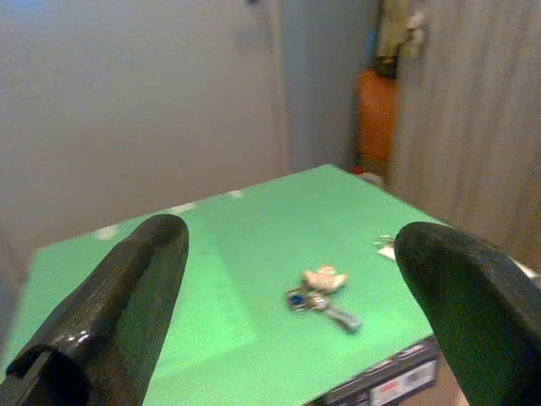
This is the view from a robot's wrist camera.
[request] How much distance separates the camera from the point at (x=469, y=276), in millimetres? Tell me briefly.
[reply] The point at (x=469, y=276) sits 73mm from the camera.
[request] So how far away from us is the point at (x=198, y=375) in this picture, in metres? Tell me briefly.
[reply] Measured from the camera, the point at (x=198, y=375) is 0.363m away.
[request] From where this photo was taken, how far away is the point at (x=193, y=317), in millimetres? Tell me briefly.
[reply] Along the camera's viewing axis, the point at (x=193, y=317) is 435mm out.
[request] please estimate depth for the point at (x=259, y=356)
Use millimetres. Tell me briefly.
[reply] The point at (x=259, y=356) has a depth from the camera of 378mm.
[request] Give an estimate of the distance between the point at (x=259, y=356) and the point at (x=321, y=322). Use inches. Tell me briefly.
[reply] The distance separating the point at (x=259, y=356) and the point at (x=321, y=322) is roughly 3.3in.
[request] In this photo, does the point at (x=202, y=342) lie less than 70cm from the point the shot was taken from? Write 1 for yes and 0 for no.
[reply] 1
